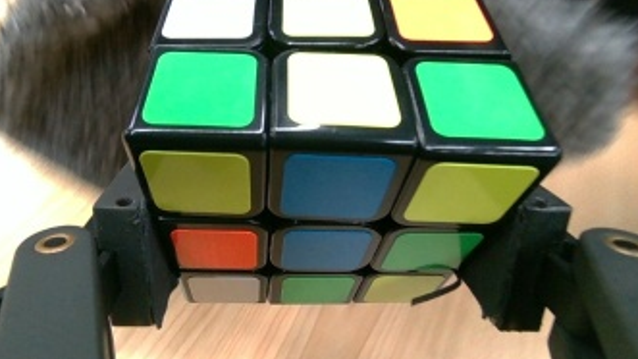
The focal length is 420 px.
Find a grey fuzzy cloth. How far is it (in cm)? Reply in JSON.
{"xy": [45, 101], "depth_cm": 13.2}
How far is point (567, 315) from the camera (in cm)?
6.8
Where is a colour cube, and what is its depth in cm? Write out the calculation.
Position in the image: (342, 143)
Opposite edges: (132, 117), (544, 126)
Size in pixels = sqrt((544 - 132)^2 + (126 - 117)^2) = 412 px
Actual size: about 6.2 cm
Depth = focal length * actual size / size in pixels = 420 * 6.2 / 412 = 6.3 cm
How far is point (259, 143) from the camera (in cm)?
6.1
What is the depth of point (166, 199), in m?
0.073
